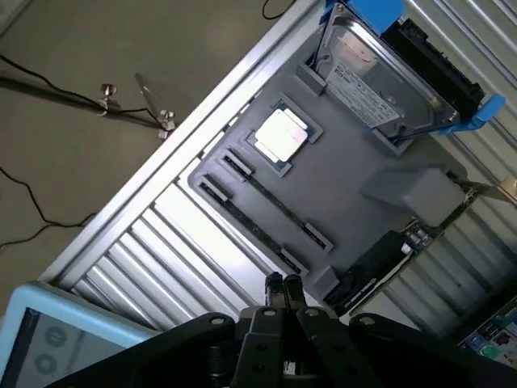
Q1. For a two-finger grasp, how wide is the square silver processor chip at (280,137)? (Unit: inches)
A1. Around 1.9 inches across.

